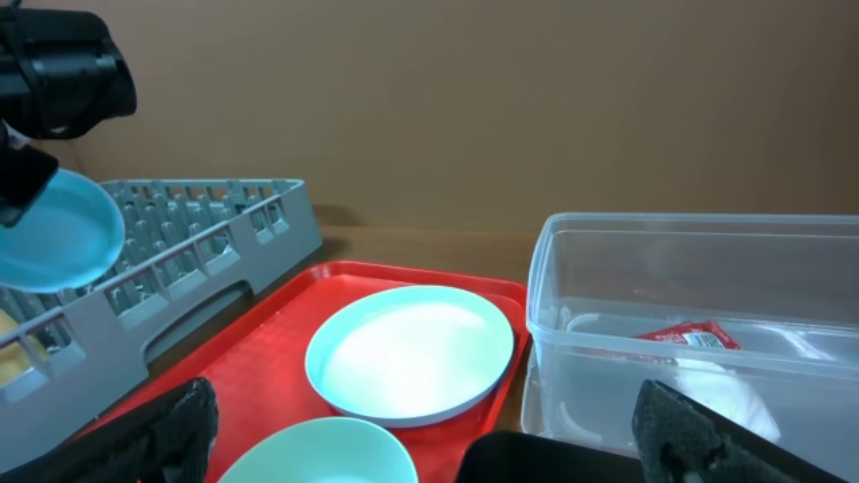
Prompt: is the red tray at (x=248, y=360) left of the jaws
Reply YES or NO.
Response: YES

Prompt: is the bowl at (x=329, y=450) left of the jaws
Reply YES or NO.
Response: YES

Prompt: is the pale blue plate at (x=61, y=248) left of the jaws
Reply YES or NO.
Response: YES

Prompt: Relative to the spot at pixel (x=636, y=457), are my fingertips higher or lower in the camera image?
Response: higher

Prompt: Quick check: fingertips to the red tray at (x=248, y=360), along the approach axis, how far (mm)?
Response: 261

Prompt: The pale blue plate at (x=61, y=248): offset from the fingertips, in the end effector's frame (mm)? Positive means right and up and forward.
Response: [-318, -91, 262]

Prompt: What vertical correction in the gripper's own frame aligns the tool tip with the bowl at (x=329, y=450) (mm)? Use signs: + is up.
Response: -167

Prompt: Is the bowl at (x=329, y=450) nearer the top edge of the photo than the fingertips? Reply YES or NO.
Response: NO

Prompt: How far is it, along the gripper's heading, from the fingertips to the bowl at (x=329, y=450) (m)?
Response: 0.124

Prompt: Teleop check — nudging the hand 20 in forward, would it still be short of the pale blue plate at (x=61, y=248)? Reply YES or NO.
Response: NO

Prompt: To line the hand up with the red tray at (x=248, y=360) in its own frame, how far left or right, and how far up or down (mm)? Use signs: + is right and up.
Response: [-173, -210]

